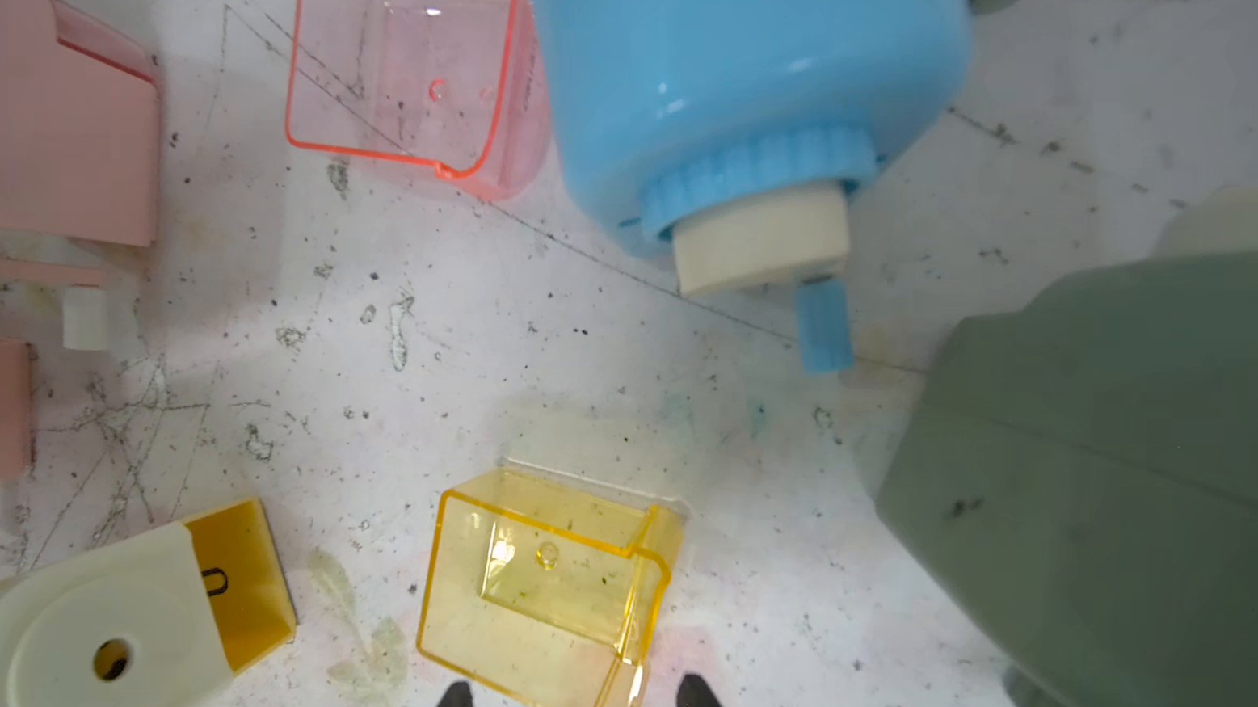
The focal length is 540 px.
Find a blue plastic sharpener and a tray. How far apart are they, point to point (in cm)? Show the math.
Blue plastic sharpener: at (741, 69), depth ≈ 6.2 cm
Tray: at (539, 606), depth ≈ 16.6 cm
Gap across the image ≈ 9.8 cm
Depth gap = 16.6 − 6.2 = 10.4 cm
Total distance = √(gap across the image² + depth gap²) = √(9.8² + 10.4²) = 14.3 cm
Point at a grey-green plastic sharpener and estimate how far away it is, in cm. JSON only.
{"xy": [1145, 515], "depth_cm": 6.4}
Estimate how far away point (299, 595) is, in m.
0.19
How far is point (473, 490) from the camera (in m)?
0.16
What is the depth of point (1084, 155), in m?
0.12
